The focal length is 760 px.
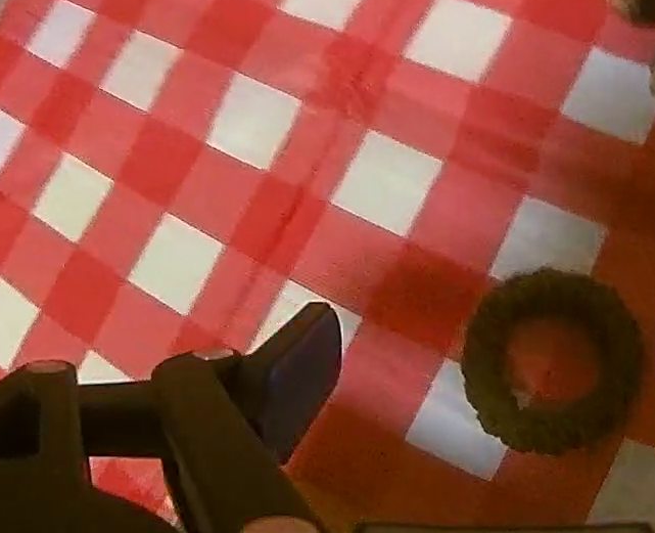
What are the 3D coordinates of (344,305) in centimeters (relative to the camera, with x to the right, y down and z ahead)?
(0.5, 1.2, 22.9)

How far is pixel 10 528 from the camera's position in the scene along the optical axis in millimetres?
65

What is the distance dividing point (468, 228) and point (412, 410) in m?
0.056

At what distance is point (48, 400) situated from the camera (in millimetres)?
91

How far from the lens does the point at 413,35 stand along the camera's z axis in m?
0.241

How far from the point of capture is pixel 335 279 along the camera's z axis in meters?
0.232

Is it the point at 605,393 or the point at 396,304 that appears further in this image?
the point at 396,304

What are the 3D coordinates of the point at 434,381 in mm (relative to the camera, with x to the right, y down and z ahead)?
(29, 33, 214)

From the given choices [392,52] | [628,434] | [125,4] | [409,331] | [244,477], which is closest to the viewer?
[244,477]

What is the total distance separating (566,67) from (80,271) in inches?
7.05

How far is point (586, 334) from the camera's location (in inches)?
7.97

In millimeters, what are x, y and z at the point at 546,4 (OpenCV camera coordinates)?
(69, -84, 228)

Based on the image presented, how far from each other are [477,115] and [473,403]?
3.46 inches

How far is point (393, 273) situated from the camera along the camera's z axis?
227 mm

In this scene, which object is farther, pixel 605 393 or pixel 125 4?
pixel 125 4

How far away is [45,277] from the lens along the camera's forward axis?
0.875 ft

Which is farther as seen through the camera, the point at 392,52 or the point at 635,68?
the point at 392,52

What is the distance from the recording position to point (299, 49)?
0.255 meters

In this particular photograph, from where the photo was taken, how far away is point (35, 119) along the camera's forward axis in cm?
28.8

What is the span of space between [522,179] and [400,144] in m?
0.040

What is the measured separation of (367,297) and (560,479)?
0.253 feet

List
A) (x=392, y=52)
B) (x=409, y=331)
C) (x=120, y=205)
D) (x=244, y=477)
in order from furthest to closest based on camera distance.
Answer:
(x=120, y=205), (x=392, y=52), (x=409, y=331), (x=244, y=477)

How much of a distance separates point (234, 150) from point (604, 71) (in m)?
0.124
